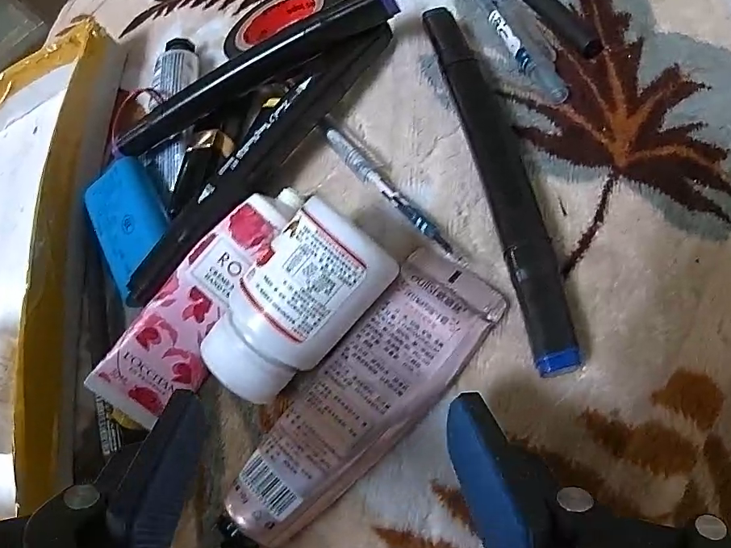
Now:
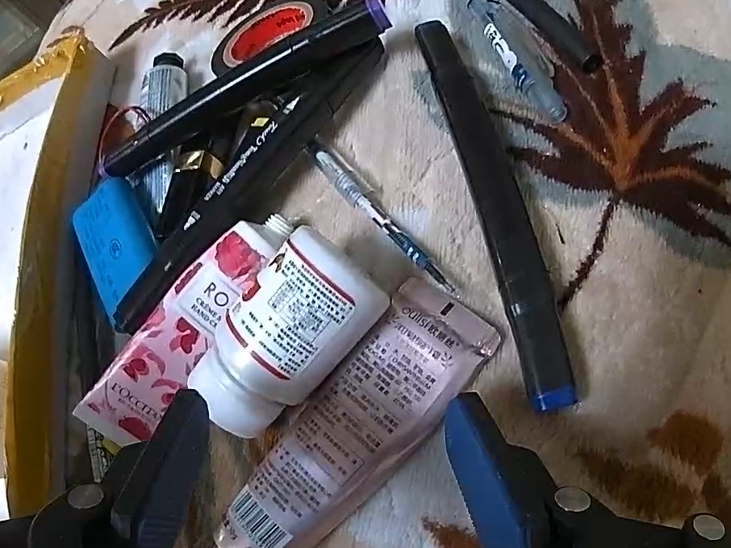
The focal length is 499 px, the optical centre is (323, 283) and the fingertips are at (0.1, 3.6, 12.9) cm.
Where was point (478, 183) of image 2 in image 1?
[483, 159]
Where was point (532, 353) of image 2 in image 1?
[537, 317]
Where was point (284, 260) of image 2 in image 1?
[298, 226]
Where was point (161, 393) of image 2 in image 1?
[173, 362]
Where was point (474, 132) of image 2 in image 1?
[479, 112]
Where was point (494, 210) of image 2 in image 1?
[499, 183]
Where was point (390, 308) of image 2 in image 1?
[400, 276]
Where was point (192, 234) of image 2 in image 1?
[205, 207]
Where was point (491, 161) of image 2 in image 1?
[497, 138]
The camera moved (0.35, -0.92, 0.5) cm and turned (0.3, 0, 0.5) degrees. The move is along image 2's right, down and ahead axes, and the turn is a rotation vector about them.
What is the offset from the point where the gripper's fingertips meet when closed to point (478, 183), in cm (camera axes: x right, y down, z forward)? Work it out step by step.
In image 1: (483, 159)
Lens distortion: too large to triangulate
Depth ≈ 14.4 cm
Right of the camera ≈ 4.7 cm
Down from the camera ≈ -3.0 cm
Offset = (right, down, depth) − fingertips = (4.7, -3.0, 14.4) − (0.1, 3.6, 12.9) = (4.6, -6.6, 1.5) cm
Between the fingers? no
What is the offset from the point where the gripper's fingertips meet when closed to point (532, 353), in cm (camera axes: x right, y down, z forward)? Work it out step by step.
In image 1: (537, 317)
Lens distortion: too large to triangulate
Depth ≈ 12.0 cm
Right of the camera ≈ 5.4 cm
Down from the camera ≈ 1.8 cm
Offset = (right, down, depth) − fingertips = (5.4, 1.8, 12.0) − (0.1, 3.6, 12.9) = (5.3, -1.8, -0.9) cm
Between the fingers? no
